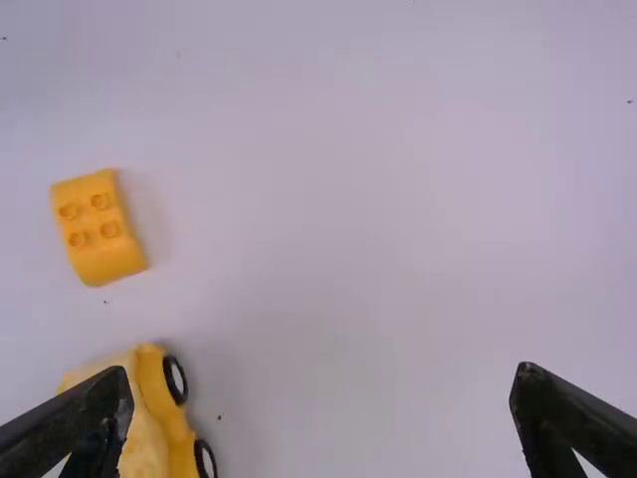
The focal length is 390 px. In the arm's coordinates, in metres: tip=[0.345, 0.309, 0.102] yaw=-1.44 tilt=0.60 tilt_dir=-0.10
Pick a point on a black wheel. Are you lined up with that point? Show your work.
Black wheel: at (173, 370)
Going straight down, the gripper lands at: (288, 334)
Offset right in the picture ≈ -0.059 m
Offset up in the picture ≈ -0.014 m
Picture right, in the arm's axes = (cos(yaw), sin(yaw)) = (cos(-1.44), sin(-1.44)) = (0.130, -0.991)
Picture up, in the arm's axes = (-sin(yaw), cos(yaw)) = (0.991, 0.130)
Move = offset right * picture right + offset up * picture up = -0.059 * (0.130, -0.991) + (-0.014) * (0.991, 0.130) = (-0.022, 0.057) m
Goal = tip + move = (0.345, 0.309) + (-0.022, 0.057) = (0.323, 0.366) m
Length of the move = sqrt((-0.022)^2 + 0.057^2) = 0.061 m
Lined up (within 0.02 m)? 0.061 >= 0.02, so no
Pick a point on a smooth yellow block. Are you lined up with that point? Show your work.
Smooth yellow block: at (105, 251)
Going straight down, the gripper lands at: (288, 334)
Offset right in the picture ≈ -0.095 m
Offset up in the picture ≈ 0.046 m
Picture right, in the arm's axes = (cos(yaw), sin(yaw)) = (cos(-1.44), sin(-1.44)) = (0.130, -0.991)
Picture up, in the arm's axes = (-sin(yaw), cos(yaw)) = (0.991, 0.130)
Move = offset right * picture right + offset up * picture up = -0.095 * (0.130, -0.991) + 0.046 * (0.991, 0.130) = (0.033, 0.100) m
Goal = tip + move = (0.345, 0.309) + (0.033, 0.100) = (0.378, 0.409) m
Length of the move = sqrt(0.033^2 + 0.100^2) = 0.105 m
Lined up (within 0.02 m)? 0.105 >= 0.02, so no
